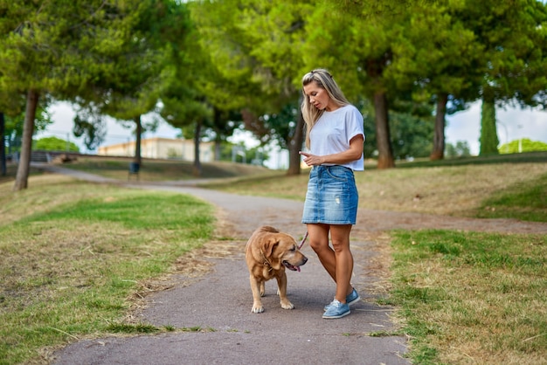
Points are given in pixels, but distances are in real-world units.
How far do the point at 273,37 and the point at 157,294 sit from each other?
17959mm

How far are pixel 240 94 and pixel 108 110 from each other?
6.90 metres

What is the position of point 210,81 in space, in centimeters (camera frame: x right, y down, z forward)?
(-334, -531, 2761)

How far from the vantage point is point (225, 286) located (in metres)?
5.38

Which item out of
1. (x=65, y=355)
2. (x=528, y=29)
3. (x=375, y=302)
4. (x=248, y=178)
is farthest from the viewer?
(x=248, y=178)

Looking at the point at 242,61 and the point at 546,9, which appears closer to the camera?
the point at 546,9

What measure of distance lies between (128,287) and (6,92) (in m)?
20.1

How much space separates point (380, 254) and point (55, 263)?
166 inches

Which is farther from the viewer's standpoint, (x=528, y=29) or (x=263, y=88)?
(x=263, y=88)

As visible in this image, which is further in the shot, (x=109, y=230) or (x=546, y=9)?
(x=546, y=9)

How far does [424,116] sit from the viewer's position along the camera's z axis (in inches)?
1300

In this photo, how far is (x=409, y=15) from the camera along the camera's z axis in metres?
18.4

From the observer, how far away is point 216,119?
3884 centimetres

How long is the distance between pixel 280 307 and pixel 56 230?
538 cm

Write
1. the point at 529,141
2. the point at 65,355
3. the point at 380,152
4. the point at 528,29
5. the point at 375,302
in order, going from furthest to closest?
the point at 529,141 > the point at 380,152 > the point at 528,29 > the point at 375,302 > the point at 65,355

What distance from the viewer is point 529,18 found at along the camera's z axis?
1839 cm

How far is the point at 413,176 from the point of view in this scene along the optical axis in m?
18.0

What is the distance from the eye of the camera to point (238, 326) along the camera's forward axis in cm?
402

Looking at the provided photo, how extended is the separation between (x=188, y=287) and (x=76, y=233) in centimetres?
373

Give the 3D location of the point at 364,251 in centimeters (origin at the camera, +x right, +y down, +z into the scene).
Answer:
(131, 100, 752)

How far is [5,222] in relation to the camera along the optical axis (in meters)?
14.6

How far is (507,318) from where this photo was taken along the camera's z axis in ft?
13.0

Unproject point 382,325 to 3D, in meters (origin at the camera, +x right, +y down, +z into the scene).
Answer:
(0.84, 1.10, 4.04)
